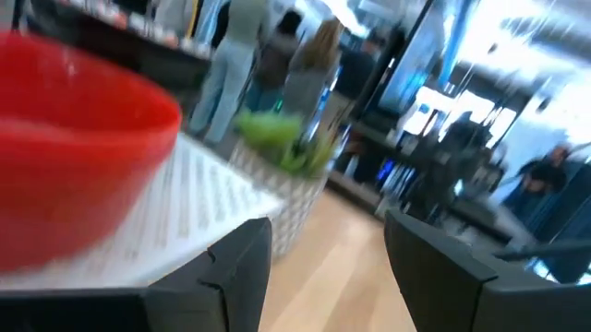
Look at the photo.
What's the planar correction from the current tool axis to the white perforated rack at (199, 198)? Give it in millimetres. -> Left 75 mm, then down 30 mm
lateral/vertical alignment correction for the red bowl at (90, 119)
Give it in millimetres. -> Left 117 mm, then up 27 mm
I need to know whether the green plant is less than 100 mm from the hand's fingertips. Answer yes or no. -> No
